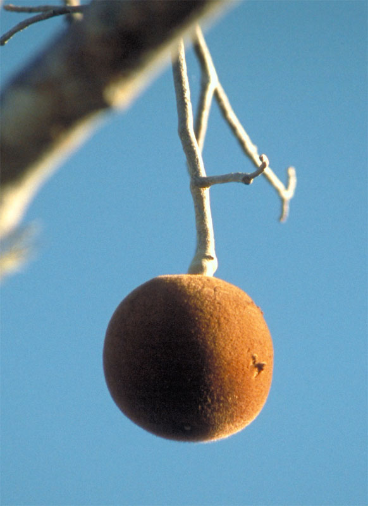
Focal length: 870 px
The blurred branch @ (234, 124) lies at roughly 65cm from the camera.
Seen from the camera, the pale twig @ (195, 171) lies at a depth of 52cm.
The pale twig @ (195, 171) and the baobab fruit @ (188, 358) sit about 12cm from each other.
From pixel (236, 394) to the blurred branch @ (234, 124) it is 24cm.
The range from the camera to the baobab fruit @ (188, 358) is 46cm.
